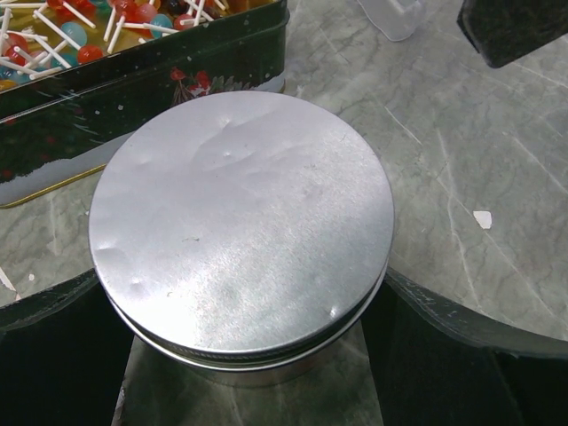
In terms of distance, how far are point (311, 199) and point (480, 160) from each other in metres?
0.136

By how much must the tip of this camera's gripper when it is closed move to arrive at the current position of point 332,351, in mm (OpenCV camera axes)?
(31, 35, -2)

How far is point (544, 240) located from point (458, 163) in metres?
0.052

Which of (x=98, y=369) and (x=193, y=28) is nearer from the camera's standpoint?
(x=98, y=369)

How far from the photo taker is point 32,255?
0.163 metres

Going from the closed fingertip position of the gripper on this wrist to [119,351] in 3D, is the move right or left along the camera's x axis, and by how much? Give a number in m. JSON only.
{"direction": "left", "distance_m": 0.039}

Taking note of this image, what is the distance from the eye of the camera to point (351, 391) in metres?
0.140

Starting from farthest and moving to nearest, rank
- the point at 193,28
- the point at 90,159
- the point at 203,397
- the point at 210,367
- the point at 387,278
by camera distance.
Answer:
1. the point at 90,159
2. the point at 193,28
3. the point at 203,397
4. the point at 387,278
5. the point at 210,367

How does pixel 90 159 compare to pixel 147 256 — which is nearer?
pixel 147 256

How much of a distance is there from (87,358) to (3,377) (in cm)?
3.3

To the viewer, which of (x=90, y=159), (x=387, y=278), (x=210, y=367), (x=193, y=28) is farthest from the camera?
(x=90, y=159)

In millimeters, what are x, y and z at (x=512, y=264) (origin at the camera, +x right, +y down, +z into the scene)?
(99, 22, 169)

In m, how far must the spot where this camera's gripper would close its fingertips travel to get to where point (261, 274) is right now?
0.059

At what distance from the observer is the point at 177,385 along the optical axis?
0.454 feet

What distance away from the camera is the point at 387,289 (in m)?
0.111

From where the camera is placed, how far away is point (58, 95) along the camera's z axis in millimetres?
149

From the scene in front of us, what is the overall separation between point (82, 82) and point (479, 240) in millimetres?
183

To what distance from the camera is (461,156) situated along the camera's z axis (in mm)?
200

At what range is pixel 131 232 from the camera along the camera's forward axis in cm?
9.5

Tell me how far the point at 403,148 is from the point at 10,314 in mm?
180

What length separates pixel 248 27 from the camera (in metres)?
0.172

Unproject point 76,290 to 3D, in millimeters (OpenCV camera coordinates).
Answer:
(-54, 20, 96)

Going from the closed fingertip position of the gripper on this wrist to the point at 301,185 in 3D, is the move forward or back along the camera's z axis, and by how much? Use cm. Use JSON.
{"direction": "back", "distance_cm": 4.5}

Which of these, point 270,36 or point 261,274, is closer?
point 261,274

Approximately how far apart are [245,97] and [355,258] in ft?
0.202

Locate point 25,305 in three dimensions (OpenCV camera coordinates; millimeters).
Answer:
(-61, 22, 86)

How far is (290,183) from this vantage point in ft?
0.340
